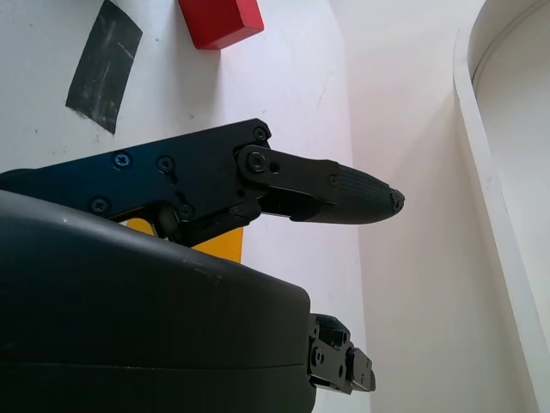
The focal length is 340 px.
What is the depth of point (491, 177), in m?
0.423
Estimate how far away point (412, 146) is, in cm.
61.4
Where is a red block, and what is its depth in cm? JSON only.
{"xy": [218, 23], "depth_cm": 26.0}
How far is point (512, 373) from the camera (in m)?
0.432
